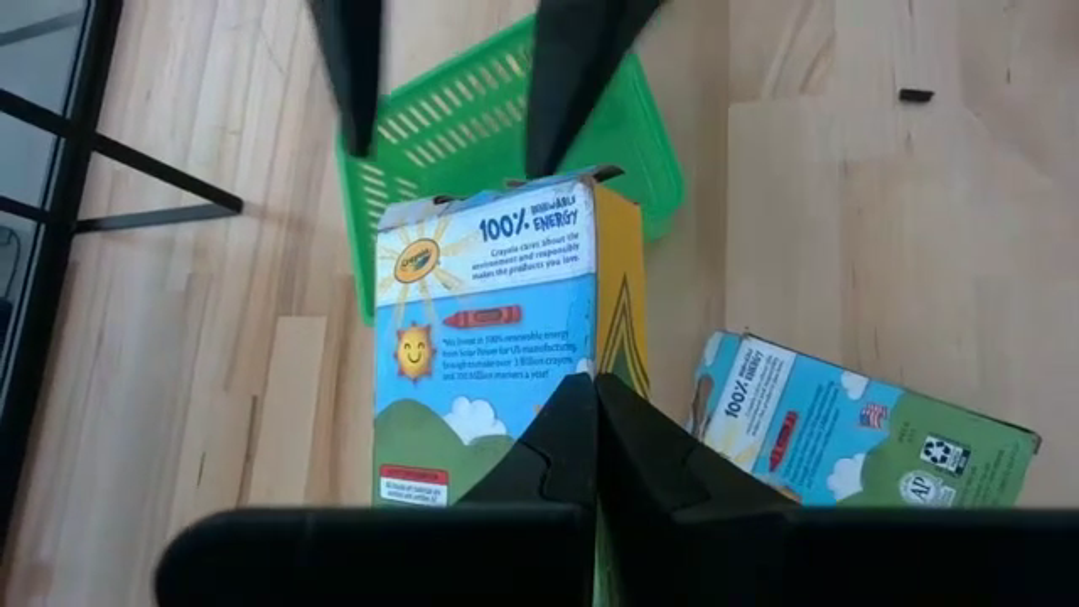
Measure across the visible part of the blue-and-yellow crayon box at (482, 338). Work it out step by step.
True span ≈ 6.9 cm
Opposite edges: (374, 343), (642, 331)
Apparent span = sqrt((642 - 374)^2 + (343 - 331)^2) = 268 px
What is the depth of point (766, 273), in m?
0.240
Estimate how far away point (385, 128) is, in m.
0.283
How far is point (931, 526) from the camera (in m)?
0.034
